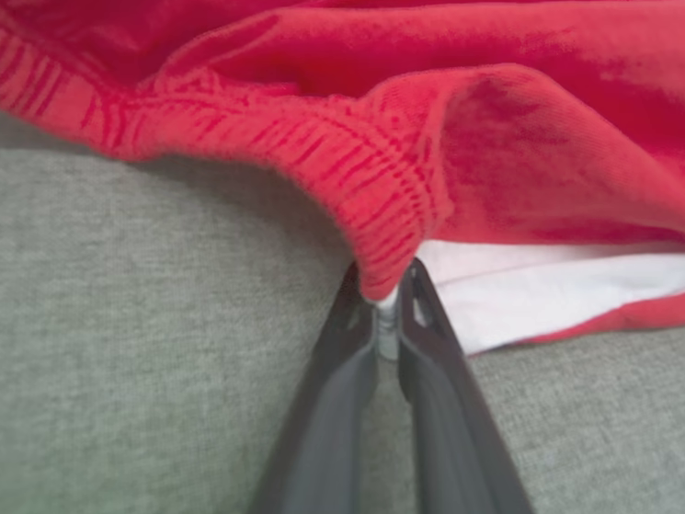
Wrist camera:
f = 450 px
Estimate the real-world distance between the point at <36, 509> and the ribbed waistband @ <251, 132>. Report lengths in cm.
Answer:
~7.2 centimeters
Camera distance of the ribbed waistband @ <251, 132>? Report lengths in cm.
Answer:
~9.2 centimeters
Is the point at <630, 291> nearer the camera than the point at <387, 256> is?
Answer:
No
